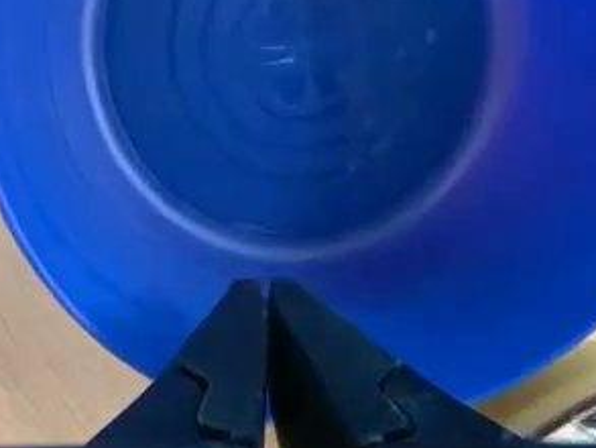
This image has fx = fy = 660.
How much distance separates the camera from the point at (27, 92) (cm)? 11.3
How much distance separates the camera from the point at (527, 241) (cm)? 14.0
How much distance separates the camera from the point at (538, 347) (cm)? 12.9
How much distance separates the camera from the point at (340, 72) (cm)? 14.6
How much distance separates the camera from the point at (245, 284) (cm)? 10.2
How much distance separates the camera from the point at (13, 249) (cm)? 13.8
